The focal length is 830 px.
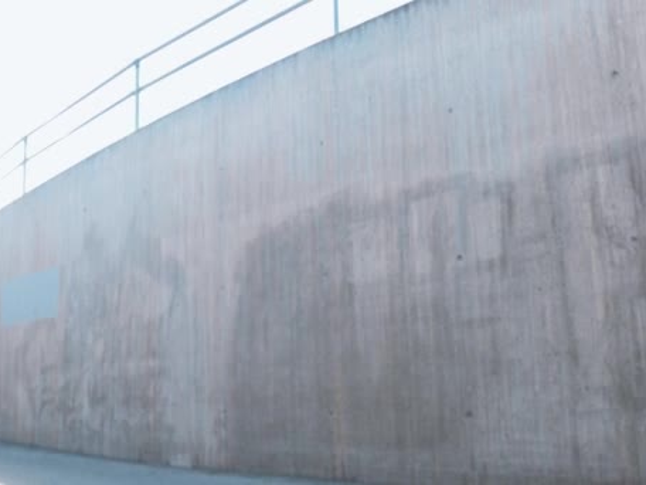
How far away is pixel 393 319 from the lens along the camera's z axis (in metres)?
8.80

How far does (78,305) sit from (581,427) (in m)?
10.4

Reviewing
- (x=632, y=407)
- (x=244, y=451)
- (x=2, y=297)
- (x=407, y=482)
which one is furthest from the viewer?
(x=2, y=297)

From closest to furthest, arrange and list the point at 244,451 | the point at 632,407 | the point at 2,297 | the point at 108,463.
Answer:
the point at 632,407 < the point at 244,451 < the point at 108,463 < the point at 2,297

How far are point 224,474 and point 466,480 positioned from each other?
3792 mm

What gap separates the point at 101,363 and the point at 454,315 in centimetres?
770

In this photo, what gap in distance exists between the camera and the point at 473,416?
7856 millimetres

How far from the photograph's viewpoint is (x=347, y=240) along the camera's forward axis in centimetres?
947

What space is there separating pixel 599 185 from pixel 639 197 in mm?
389

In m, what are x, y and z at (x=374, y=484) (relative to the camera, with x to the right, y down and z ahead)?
(0.54, 2.54, 8.72)

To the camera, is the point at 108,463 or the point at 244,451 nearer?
the point at 244,451

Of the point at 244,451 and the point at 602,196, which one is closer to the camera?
the point at 602,196

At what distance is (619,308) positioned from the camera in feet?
22.9

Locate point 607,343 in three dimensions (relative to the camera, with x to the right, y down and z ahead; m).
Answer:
(2.42, 0.86, 7.01)

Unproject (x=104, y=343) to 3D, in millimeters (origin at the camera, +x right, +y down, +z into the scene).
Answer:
(-3631, 1682, 13952)

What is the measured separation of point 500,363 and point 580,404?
89 centimetres

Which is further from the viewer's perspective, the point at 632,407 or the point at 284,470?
the point at 284,470

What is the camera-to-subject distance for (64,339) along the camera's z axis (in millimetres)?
15375

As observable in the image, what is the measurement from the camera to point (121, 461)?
12861 mm

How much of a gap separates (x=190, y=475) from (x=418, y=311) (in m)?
4.06

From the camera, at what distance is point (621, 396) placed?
269 inches

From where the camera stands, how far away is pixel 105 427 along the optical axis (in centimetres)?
1362

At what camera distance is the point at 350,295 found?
9346 mm
